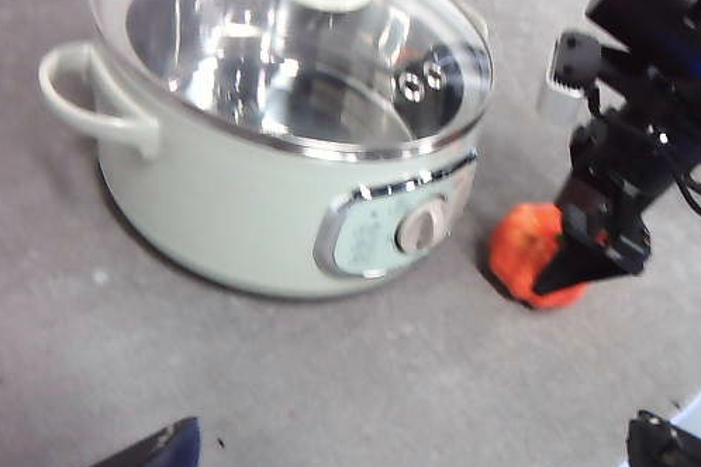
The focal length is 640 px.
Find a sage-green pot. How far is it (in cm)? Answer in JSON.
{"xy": [223, 207], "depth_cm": 35.5}
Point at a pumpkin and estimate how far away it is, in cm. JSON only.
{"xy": [527, 249], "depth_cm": 46.2}
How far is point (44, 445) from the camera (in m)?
0.340
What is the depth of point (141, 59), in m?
0.346
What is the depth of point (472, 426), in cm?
41.5
